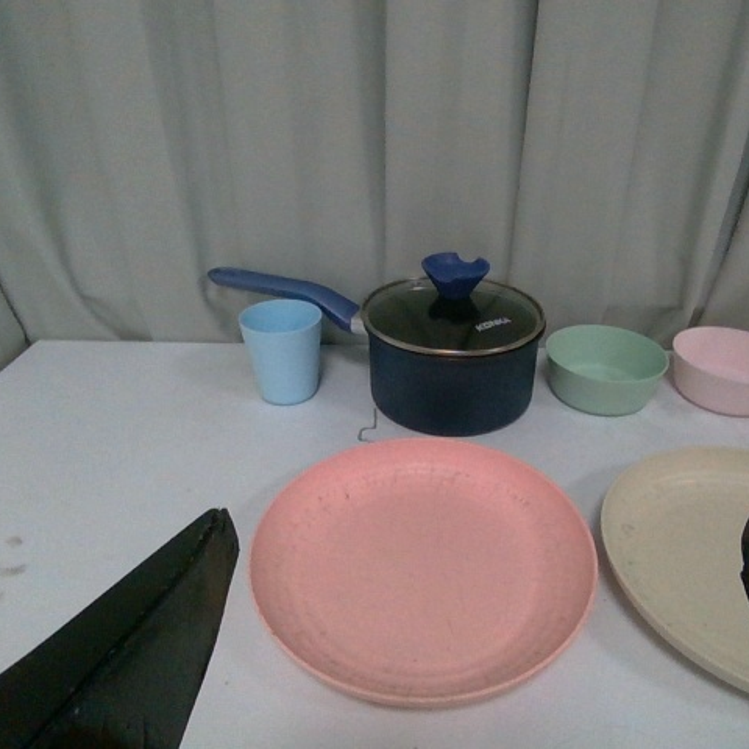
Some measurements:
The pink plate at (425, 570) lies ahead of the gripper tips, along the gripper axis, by 23.2cm.
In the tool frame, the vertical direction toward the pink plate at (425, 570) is down.
